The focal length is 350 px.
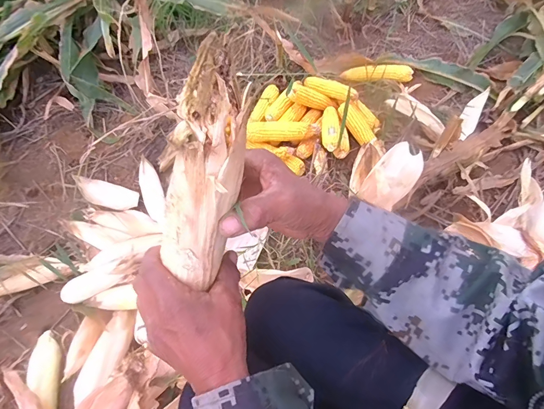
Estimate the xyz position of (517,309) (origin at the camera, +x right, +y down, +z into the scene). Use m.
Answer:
(0.219, 0.093, 0.309)

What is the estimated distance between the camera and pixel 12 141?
117.9 cm

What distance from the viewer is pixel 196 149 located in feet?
0.835

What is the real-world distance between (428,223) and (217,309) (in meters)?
0.796

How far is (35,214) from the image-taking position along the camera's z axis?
3.497 feet

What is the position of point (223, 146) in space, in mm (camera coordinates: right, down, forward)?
(-36, -42, 253)

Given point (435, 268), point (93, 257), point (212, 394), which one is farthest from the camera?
point (93, 257)

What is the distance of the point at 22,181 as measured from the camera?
3.656ft

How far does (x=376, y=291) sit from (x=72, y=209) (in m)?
0.961

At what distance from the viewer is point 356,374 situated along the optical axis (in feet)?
1.305

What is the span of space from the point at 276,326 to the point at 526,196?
2.534 ft

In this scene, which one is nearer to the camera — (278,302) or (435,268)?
(435,268)

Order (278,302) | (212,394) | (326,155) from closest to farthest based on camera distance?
(212,394), (278,302), (326,155)

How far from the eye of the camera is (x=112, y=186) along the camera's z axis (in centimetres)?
105.7

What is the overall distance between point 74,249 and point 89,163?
0.918ft

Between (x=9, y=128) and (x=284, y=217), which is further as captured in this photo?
(x=9, y=128)

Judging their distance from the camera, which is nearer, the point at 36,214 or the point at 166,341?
the point at 166,341

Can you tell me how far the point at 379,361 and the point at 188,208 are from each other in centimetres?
28.5

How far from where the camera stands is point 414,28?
4.436 ft

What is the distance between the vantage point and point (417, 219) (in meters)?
0.956

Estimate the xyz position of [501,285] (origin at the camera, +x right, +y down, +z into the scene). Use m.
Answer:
(0.213, 0.075, 0.323)

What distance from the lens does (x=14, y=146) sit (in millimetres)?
1168

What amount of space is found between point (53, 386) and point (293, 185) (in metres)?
0.821
